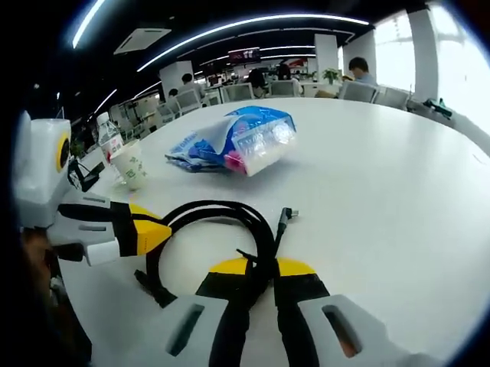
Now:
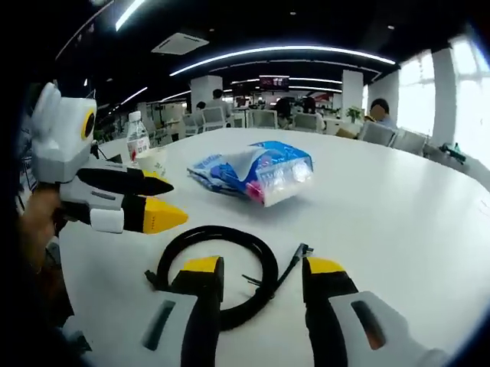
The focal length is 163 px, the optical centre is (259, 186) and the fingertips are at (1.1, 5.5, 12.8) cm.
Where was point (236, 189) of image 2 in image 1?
[216, 165]
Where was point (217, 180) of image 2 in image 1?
[196, 160]
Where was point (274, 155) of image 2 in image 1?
[250, 119]
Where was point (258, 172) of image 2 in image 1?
[234, 140]
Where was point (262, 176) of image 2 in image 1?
[239, 143]
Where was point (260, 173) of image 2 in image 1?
[237, 141]
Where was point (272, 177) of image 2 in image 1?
[251, 143]
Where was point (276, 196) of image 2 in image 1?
[258, 162]
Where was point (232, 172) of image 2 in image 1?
[209, 147]
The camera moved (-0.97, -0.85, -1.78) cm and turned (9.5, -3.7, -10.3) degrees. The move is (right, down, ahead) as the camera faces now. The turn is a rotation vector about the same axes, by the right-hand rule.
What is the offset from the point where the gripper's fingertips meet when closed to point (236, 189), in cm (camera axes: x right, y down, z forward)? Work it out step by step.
Same point in image 1: (216, 165)
Lens distortion: small
Without the rotation = (216, 165) rotated by (-9.5, 3.7, 10.3) degrees = (229, 186)
Shift in x = 229 - 236 = -7 px, too small to triangulate
Depth ~ 28.7 cm
Right of the camera ~ -4.1 cm
Down from the camera ~ 0.7 cm
From the fingertips = (right, down, depth) - fingertips = (-4.1, 0.7, 28.7) - (1.1, 5.5, 12.8) = (-5.2, -4.8, 15.9) cm
Between the fingers? no
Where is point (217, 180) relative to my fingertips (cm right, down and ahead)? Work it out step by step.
Same point in image 1: (196, 160)
Lens distortion: small
Without the rotation = (196, 160) rotated by (-9.5, 3.7, 10.3) degrees = (212, 178)
Shift in x = 212 - 217 = -5 px, too small to triangulate
Depth ~ 31.5 cm
Right of the camera ~ -8.4 cm
Down from the camera ~ -1.1 cm
From the fingertips = (right, down, depth) - fingertips = (-8.4, -1.1, 31.5) - (1.1, 5.5, 12.8) = (-9.5, -6.6, 18.7) cm
Between the fingers? no
